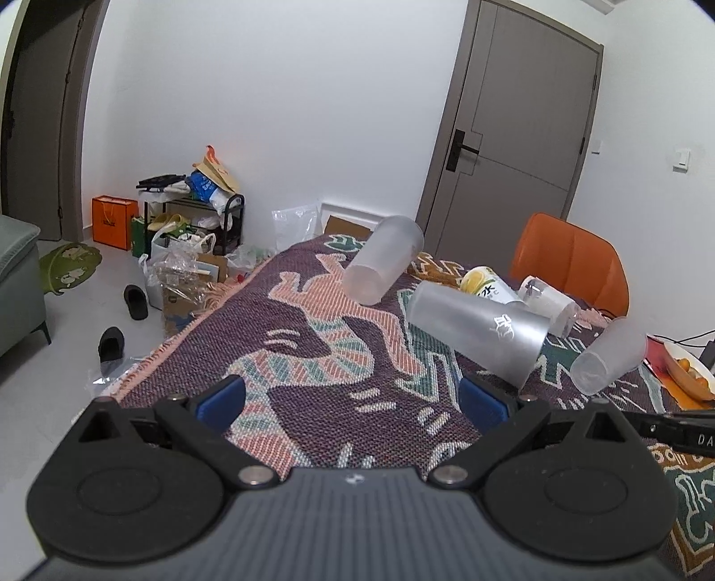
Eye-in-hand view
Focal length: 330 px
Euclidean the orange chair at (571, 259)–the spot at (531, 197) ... 942 mm.
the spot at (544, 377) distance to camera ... 339 mm.
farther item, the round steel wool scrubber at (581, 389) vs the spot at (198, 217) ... No round steel wool scrubber in this image.
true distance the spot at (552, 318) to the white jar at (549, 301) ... 26 mm.
